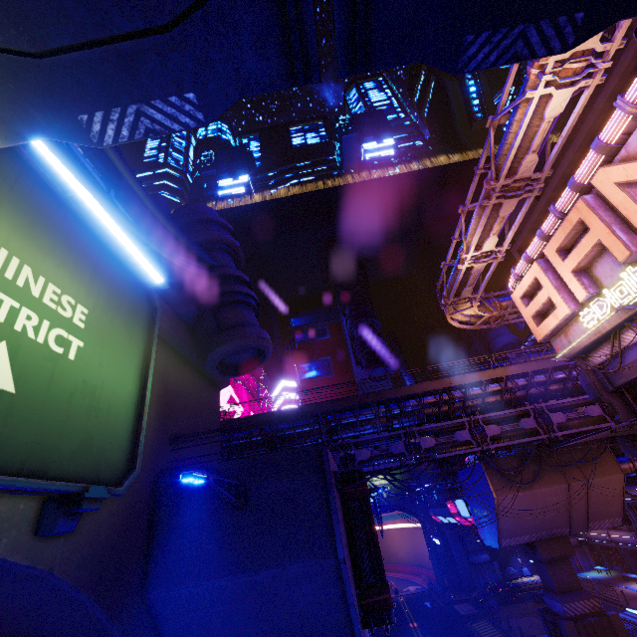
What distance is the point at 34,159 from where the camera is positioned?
6.12 meters

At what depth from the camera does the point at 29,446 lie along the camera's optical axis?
5.09m

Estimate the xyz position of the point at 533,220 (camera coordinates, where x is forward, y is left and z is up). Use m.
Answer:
(21.03, -14.23, 6.47)

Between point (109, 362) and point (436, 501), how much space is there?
48483mm

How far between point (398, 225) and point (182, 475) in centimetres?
7813

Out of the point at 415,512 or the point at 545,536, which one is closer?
the point at 545,536

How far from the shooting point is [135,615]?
747cm

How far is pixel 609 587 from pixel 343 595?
4386cm

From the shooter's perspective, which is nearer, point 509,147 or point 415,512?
point 509,147

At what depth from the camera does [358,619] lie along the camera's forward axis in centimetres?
833

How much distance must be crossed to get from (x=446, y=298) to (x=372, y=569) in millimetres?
18603

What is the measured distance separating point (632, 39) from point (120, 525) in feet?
81.9

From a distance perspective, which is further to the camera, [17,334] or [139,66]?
[17,334]

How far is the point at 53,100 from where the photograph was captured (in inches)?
131

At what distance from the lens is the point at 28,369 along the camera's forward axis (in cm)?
533

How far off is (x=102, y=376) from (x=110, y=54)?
6108mm

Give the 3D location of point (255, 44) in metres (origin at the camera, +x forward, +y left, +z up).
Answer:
(3.22, 0.64, 2.77)

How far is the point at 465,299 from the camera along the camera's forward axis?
24.0 m

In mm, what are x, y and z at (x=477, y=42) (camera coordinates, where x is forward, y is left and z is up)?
(3479, -1734, 3017)

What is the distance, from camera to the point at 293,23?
3.02 m

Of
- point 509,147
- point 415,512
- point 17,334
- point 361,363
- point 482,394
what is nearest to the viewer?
point 17,334

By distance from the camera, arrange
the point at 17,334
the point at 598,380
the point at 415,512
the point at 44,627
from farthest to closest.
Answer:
the point at 415,512
the point at 598,380
the point at 44,627
the point at 17,334

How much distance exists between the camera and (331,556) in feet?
25.7
